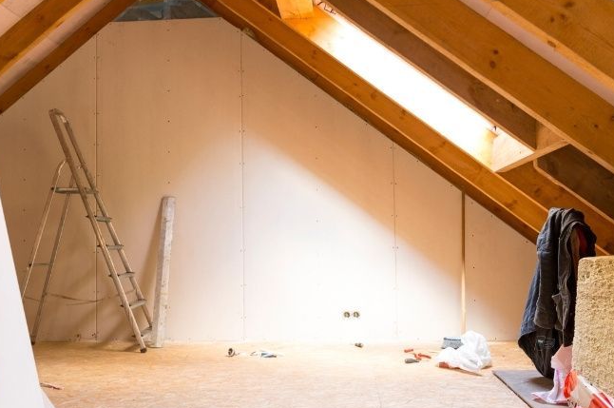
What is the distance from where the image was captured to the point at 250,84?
17.7 feet

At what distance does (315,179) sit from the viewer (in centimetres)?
533

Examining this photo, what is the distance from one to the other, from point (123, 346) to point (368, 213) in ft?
7.26

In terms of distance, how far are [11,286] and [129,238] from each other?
3365 mm

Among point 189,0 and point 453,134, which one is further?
point 189,0

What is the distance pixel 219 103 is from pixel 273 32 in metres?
0.94

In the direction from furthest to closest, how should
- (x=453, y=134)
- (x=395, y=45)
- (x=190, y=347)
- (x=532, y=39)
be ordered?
(x=190, y=347) > (x=453, y=134) > (x=395, y=45) > (x=532, y=39)

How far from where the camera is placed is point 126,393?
3.55m

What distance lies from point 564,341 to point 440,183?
2.19 metres

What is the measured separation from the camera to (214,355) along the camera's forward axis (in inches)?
186

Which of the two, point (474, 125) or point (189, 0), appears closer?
point (474, 125)

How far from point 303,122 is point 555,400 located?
2943 mm

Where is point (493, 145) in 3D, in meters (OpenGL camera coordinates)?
(1.06, 0.33, -3.75)

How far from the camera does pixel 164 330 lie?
5.18 meters

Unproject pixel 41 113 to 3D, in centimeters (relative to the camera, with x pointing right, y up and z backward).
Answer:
(-221, 75, -542)

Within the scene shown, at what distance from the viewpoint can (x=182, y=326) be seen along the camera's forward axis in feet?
17.3

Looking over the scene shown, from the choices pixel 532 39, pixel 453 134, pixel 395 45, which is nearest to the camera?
pixel 532 39

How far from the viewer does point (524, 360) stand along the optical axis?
4.42 meters

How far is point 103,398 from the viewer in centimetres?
342

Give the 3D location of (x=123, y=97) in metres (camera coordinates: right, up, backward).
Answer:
(-1.53, 0.88, -5.43)

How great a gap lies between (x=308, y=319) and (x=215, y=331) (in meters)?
0.77

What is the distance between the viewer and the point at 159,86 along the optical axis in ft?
17.8

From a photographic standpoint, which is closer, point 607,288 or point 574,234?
point 607,288
